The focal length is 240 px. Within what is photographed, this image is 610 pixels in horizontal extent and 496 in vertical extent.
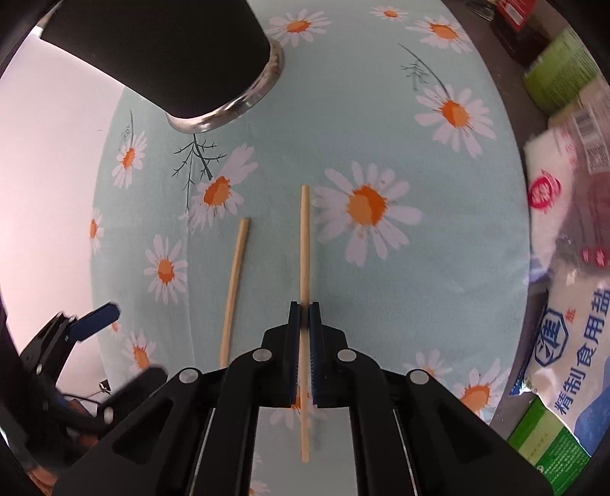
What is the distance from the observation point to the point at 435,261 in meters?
0.12

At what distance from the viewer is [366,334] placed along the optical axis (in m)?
0.13

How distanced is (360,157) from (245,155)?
0.08 metres

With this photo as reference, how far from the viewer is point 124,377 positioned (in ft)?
0.61

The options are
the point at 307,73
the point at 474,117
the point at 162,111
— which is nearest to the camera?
the point at 474,117

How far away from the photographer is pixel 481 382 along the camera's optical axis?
110mm

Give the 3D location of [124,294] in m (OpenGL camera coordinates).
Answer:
(-0.175, -0.040, -0.178)

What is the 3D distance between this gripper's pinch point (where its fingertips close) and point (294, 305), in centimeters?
1.4

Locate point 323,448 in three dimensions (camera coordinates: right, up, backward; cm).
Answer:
(1.6, -15.3, -13.6)

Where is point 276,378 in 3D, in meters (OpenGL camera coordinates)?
(-0.009, -0.042, -0.072)

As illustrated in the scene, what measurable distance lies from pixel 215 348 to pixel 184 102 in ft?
0.59

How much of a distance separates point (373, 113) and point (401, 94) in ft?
0.09

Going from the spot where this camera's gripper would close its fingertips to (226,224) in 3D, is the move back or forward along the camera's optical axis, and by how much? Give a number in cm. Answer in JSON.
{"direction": "forward", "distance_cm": 2.1}

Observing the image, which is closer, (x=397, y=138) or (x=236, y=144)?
(x=397, y=138)

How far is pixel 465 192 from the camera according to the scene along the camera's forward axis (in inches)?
4.56

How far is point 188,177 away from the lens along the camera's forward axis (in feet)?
0.52

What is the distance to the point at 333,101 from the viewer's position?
134 mm

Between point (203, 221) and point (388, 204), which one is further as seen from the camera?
point (203, 221)

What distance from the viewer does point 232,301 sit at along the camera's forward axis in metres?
0.15

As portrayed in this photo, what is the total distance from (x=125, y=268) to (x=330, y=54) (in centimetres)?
25.9

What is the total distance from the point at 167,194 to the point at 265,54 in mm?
135

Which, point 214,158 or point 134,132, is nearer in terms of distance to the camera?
point 214,158

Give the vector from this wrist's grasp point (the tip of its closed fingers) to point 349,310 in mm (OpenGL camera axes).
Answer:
(26, 3, -4)

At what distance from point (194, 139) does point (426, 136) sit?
0.17 metres

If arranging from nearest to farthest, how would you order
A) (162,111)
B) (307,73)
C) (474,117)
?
1. (474,117)
2. (307,73)
3. (162,111)

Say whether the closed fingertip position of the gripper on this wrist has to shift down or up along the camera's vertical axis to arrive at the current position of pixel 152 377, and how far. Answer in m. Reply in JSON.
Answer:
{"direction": "down", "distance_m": 0.035}

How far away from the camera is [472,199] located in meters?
0.12
